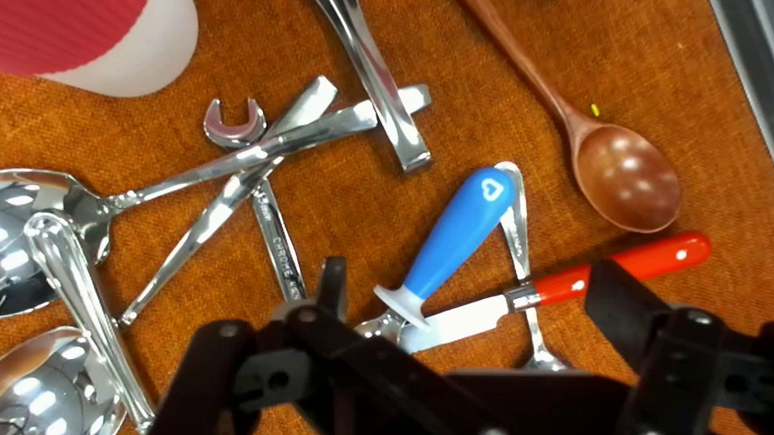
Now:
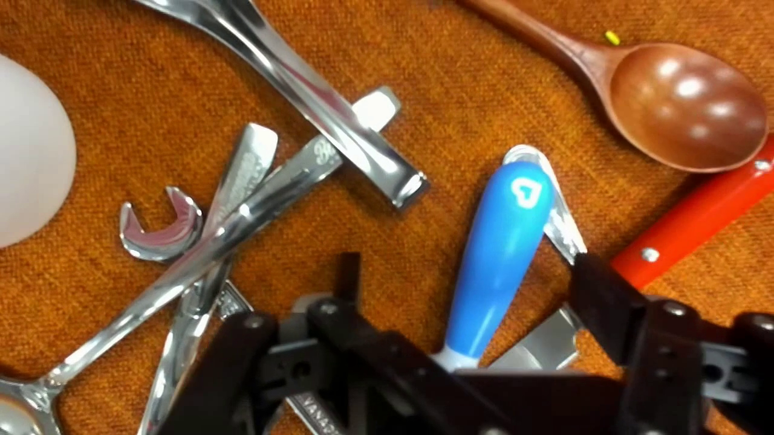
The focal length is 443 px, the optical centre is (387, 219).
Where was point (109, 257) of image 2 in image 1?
[188, 132]
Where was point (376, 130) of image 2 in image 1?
[408, 113]
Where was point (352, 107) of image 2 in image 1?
[398, 90]
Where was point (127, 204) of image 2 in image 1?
[215, 100]
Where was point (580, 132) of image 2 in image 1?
[552, 168]
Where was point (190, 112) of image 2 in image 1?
[283, 52]
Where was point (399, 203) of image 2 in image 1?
[405, 170]
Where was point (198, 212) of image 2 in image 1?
[264, 125]
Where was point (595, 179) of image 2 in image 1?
[551, 206]
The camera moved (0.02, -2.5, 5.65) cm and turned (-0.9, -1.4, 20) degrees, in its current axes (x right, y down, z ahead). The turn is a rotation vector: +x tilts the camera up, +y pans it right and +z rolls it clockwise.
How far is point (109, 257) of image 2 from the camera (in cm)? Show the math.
Match in image 1: (188, 132)
Lens distortion: small
Corrected for the turn = (188, 132) rotated by (0.9, 1.4, -20) degrees = (182, 197)
Shift in x = 182 - 109 = 73 px
Pixels from centre = 182 - 387 = -205 px
Depth = (focal length * move right - pixels from centre * move ahead) / shift = (443 * 0.02 - (-205) * 5.65) / 73 = (8.86 - (-1158.25)) / 73 = 1167.11 / 73 = 16.0 cm
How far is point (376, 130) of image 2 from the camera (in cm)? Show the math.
Match in image 1: (408, 113)
Lens distortion: small
Corrected for the turn = (408, 113) rotated by (0.9, 1.4, -20) degrees = (380, 103)
Shift in y = 103 - 130 = -27 px
Pixels from centre = 103 - 219 = -116 px
Depth = (focal length * move down - pixels from centre * move ahead) / shift = (443 * (-2.5) - (-116) * 5.65) / (-27) = (-1107.5 - (-655.4)) / (-27) = -452.1 / (-27) = 16.7 cm
